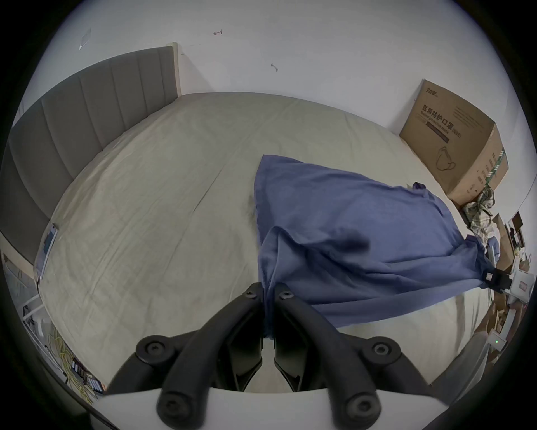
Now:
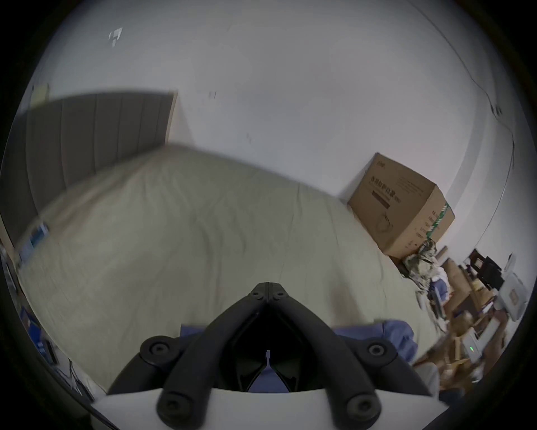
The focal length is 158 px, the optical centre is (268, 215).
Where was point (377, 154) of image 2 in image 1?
[424, 80]
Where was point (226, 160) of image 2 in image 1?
[253, 95]
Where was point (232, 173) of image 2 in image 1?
[264, 104]
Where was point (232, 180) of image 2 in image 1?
[266, 111]
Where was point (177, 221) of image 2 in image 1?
[201, 163]
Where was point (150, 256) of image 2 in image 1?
[165, 218]
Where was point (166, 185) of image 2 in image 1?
[184, 129]
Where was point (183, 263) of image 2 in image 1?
[213, 218]
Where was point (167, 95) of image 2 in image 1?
[165, 48]
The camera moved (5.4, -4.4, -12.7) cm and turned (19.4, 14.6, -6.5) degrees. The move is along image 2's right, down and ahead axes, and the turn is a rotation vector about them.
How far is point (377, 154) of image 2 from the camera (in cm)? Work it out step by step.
In image 1: (424, 80)
Lens distortion: too large to triangulate
Depth by eye ~ 100.4 cm
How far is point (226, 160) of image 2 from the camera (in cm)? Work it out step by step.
In image 1: (253, 95)
Lens distortion: too large to triangulate
Depth by eye ~ 94.0 cm
